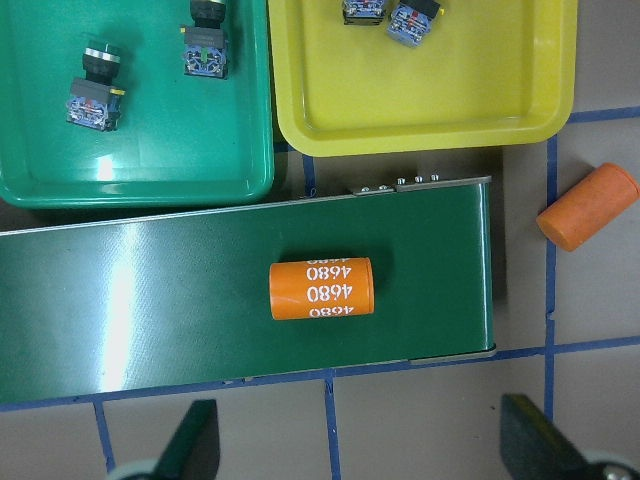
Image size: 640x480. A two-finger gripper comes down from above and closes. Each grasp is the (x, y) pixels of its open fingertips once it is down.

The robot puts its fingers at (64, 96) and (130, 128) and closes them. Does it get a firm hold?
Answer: Yes

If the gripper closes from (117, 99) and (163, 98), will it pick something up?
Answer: No

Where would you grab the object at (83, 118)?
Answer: [[74, 74], [137, 103]]

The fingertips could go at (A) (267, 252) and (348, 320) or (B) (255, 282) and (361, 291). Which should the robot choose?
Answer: A

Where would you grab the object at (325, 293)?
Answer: [[318, 244], [323, 320]]

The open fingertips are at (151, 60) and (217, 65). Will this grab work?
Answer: No

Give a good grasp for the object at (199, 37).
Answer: [[176, 54], [243, 57]]

